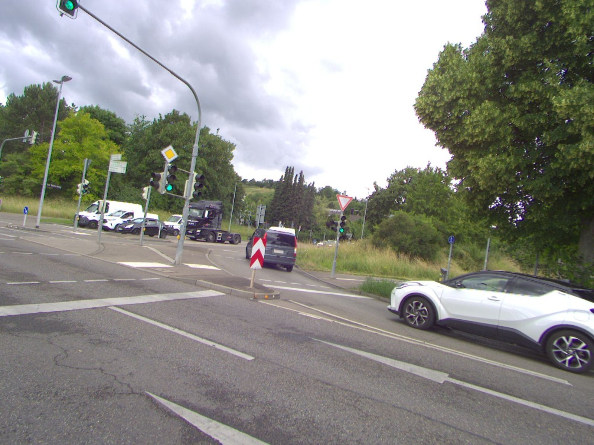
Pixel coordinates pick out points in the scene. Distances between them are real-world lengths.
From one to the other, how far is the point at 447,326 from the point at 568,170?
5.47m

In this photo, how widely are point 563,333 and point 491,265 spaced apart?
23781 millimetres

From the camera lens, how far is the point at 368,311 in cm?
958

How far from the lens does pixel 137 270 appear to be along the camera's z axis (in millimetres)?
10096

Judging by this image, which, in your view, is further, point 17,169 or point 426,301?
point 17,169

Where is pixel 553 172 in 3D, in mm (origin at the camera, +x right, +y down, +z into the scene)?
(6644, -1238, 9858)

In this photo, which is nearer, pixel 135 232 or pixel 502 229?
pixel 502 229

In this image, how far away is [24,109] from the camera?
150ft

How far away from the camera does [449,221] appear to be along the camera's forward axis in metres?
33.6

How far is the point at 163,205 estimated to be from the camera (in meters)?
54.3

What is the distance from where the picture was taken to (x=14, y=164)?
42.0 m

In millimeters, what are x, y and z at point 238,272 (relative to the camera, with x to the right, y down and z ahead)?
(-2225, 1796, 13656)

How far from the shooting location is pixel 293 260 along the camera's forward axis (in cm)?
1737

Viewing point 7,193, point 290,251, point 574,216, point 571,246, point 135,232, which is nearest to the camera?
point 574,216

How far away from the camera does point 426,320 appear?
7.97m

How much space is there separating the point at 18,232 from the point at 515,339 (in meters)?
19.9

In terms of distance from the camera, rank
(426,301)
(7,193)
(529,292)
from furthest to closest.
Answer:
(7,193), (426,301), (529,292)

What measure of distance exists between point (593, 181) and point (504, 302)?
544cm

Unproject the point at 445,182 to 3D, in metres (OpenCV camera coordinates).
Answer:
(14.04, -3.60, 35.43)

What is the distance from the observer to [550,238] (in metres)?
11.5

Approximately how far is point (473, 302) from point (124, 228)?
83.4ft

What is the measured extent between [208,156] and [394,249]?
4401 cm

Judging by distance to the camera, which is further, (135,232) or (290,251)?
(135,232)
